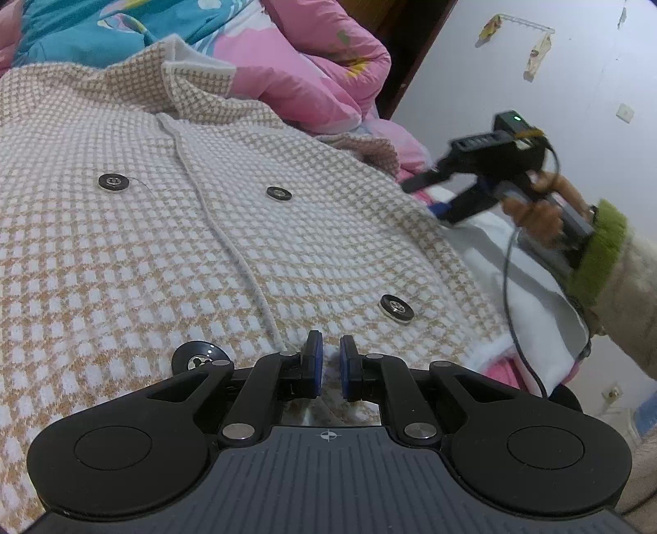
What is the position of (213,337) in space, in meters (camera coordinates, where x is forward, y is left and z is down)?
(0.130, 0.053, 0.031)

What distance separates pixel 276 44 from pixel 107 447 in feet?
2.367

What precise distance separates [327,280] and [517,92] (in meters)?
1.720

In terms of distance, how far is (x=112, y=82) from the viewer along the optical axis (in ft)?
0.971

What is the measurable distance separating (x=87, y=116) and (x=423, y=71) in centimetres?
211.4

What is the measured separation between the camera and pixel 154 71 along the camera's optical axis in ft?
1.076

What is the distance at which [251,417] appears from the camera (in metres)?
0.067

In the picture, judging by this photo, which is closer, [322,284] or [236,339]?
[236,339]

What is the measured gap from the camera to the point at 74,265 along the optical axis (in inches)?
4.65

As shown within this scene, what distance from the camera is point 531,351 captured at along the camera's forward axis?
248 millimetres

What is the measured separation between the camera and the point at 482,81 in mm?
1394

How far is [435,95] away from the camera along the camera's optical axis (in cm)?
166.9

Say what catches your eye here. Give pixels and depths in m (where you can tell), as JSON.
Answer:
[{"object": "beige-and-white checked knit cardigan", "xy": [184, 246], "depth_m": 0.175}, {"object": "pink quilt", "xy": [311, 78], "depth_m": 0.553}, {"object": "blue patterned quilt", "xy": [90, 29]}]

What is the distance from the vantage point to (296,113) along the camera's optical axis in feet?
1.888

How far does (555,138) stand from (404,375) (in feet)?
5.275

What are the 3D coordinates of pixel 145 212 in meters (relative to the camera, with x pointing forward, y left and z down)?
(0.181, 0.127, -0.039)

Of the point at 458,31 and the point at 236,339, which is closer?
the point at 236,339

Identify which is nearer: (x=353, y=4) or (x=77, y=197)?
(x=77, y=197)
